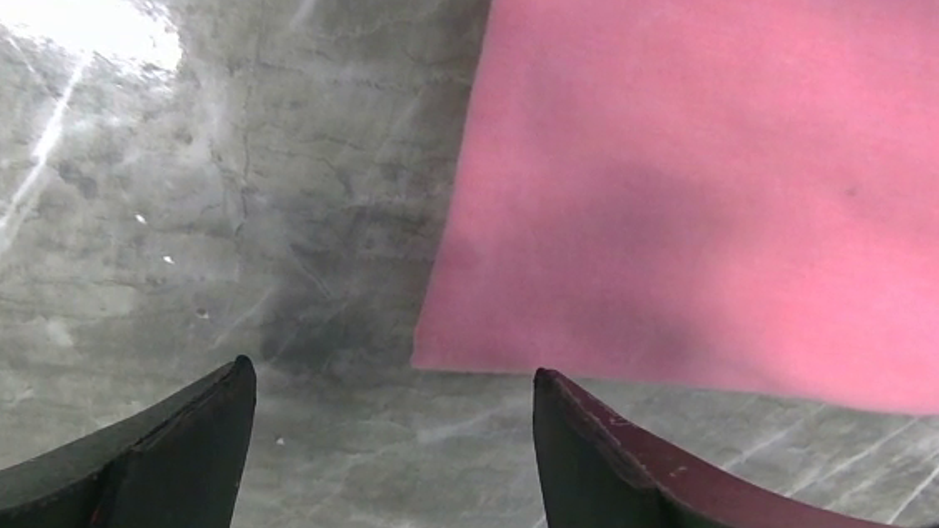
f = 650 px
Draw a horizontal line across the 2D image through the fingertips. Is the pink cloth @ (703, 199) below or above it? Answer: In the 2D image, the pink cloth @ (703, 199) is above the fingertips.
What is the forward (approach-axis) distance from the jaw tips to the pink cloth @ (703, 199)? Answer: Still 2.8 cm.
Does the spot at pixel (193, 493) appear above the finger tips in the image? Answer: No.
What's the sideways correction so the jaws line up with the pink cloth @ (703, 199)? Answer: It comes to 6.9 cm to the right.
